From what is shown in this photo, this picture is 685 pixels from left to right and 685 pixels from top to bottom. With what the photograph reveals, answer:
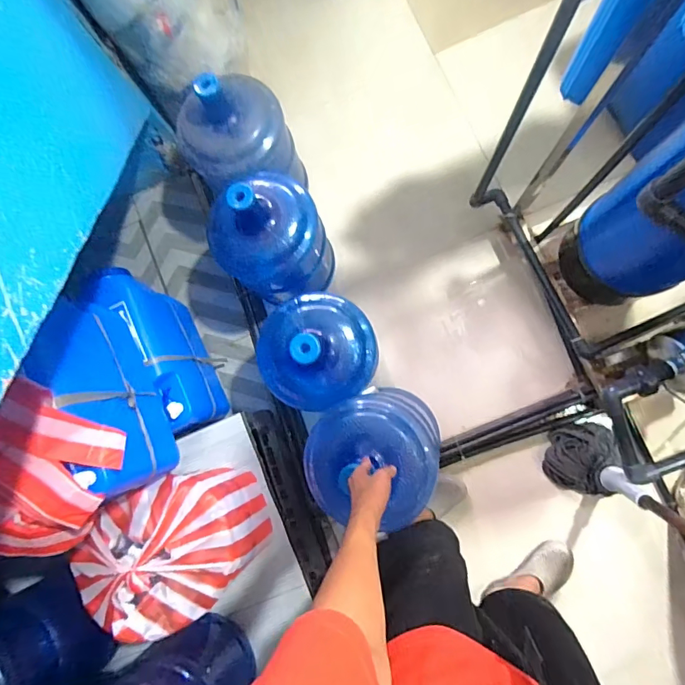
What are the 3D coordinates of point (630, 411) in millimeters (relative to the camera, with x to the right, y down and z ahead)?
(759, 183, 1149)

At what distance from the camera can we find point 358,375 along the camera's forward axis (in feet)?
3.004

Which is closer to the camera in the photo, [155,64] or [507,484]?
[155,64]

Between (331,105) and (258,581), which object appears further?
(331,105)

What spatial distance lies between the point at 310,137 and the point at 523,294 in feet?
2.690

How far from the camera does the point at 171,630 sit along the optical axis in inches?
32.69

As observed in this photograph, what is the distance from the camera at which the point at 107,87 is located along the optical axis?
0.880 meters

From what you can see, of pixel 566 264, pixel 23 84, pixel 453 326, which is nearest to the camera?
pixel 23 84

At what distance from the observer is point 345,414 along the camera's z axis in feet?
2.939

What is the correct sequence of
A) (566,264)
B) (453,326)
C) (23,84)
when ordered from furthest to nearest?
(453,326), (566,264), (23,84)

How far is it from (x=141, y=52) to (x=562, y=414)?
1.347m

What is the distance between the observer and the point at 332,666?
28.3 centimetres

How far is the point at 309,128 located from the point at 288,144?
1.278 ft

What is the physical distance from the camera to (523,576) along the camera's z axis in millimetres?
1110

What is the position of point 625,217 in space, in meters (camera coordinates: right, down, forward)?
(0.585, -0.258, 0.899)

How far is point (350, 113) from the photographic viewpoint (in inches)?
55.64

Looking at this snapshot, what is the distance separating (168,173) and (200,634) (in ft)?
4.067

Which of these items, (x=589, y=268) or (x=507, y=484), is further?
(x=507, y=484)

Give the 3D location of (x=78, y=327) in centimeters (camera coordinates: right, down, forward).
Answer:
(-48.5, -2.8, 80.1)

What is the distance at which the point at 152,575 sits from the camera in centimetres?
83.5

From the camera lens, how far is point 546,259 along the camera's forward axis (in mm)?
1177

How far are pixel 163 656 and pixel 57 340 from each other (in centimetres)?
65.5

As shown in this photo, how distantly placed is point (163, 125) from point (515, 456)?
130.5 cm
